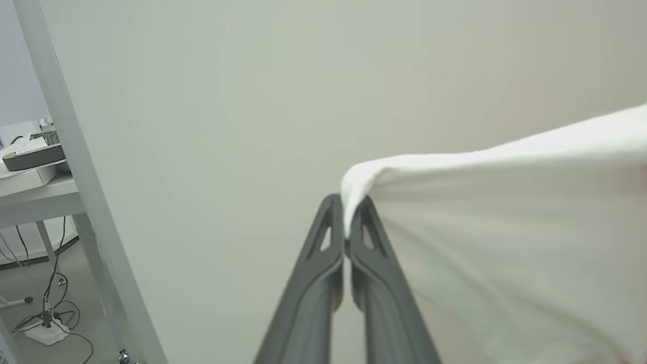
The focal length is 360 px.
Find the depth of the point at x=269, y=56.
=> It's 32.6 cm away.
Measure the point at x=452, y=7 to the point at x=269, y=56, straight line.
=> approx 17.3 cm
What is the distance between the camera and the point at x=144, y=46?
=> Roughly 32.3 cm from the viewpoint.
